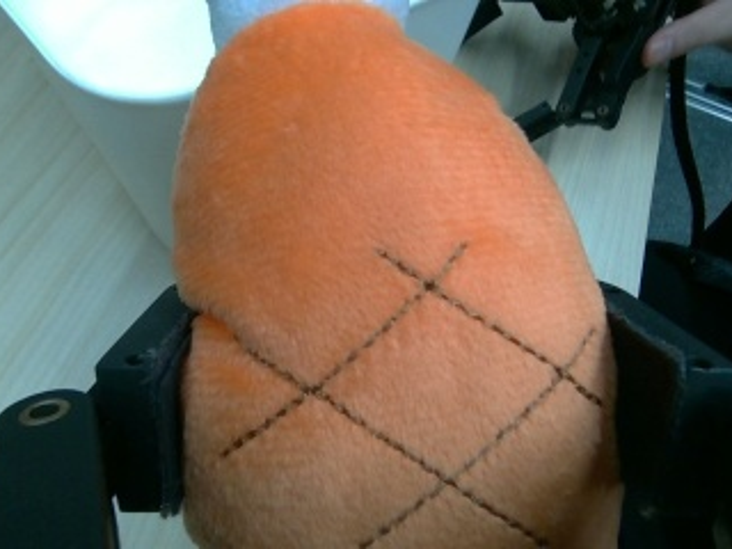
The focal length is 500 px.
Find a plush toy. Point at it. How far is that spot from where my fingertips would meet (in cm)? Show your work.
Where the fingertips would meet: at (387, 307), depth ≈ 11.4 cm
Plush toy: at (396, 387), depth ≈ 6.0 cm
Ahead = object depth - fingertip depth = 6.0 - 11.4 = -5.4 cm
Right of the fingertips ≈ -0.3 cm
Down from the fingertips ≈ 0.6 cm
Distance = √(ahead² + right² + down²) = √((-5.4)² + (-0.3)² + 0.6²) = 5.4 cm
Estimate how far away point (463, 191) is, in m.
0.062
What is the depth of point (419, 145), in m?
0.062
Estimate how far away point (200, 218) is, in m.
0.068
